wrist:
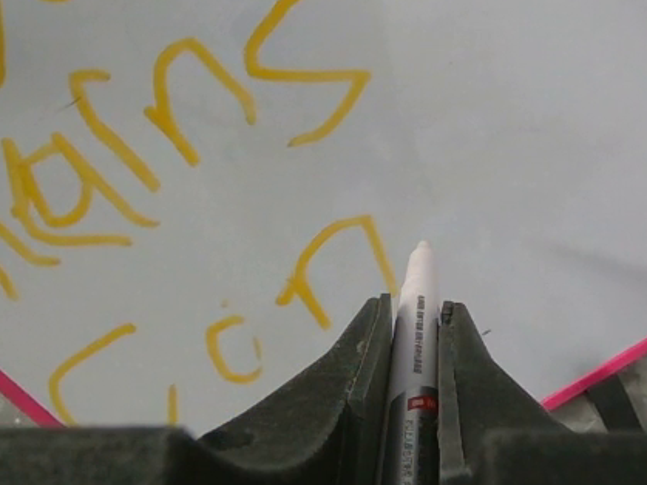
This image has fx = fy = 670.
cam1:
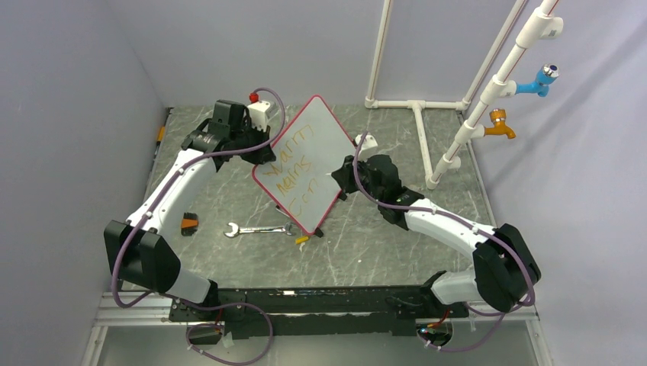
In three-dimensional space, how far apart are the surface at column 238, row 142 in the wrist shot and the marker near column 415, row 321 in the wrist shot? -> roughly 4.4 inches
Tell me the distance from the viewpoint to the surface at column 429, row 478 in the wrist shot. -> roughly 3.4 inches
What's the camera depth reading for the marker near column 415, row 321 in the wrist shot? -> roughly 5.2 inches
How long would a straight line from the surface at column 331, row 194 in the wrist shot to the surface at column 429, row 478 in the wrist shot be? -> roughly 5.8 inches
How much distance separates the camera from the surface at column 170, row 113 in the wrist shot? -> roughly 8.7 inches
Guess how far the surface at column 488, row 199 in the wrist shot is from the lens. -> roughly 8.8 inches
